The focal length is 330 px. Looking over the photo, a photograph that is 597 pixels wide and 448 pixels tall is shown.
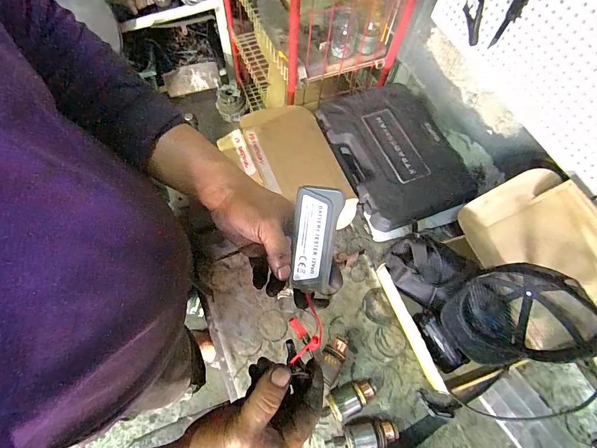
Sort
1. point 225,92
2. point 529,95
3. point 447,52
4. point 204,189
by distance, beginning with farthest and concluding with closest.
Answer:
1. point 225,92
2. point 447,52
3. point 529,95
4. point 204,189

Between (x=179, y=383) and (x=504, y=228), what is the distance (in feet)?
2.32

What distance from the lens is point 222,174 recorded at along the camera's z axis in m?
0.34

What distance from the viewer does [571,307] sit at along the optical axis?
2.097 ft

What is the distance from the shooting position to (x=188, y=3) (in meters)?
1.23

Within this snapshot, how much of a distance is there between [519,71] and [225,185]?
612mm

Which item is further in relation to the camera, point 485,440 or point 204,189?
point 485,440

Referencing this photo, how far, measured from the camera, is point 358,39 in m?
0.87

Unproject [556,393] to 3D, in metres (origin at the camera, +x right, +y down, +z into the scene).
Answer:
(0.528, 0.349, 0.709)

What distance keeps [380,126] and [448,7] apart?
26.9 cm

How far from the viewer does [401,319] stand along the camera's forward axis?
736mm

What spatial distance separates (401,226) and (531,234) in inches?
9.46

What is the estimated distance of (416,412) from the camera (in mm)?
669

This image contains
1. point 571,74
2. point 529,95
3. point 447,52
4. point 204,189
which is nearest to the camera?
point 204,189

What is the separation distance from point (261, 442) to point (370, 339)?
497 mm

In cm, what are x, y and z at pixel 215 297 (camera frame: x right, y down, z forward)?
(-19.0, 16.7, 73.4)

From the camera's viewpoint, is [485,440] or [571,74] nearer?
[571,74]

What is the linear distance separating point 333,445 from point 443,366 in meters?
0.27

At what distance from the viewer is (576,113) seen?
1.868ft

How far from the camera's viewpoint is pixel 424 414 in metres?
0.67

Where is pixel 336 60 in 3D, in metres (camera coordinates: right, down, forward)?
(0.100, -0.440, 0.898)

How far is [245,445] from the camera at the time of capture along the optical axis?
0.825 feet

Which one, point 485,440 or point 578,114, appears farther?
point 485,440
